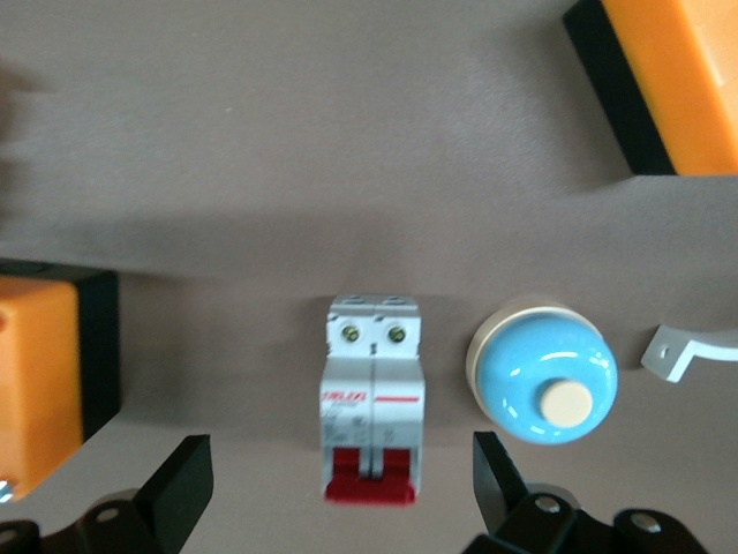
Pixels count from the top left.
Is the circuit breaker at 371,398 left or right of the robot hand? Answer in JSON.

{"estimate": "right"}

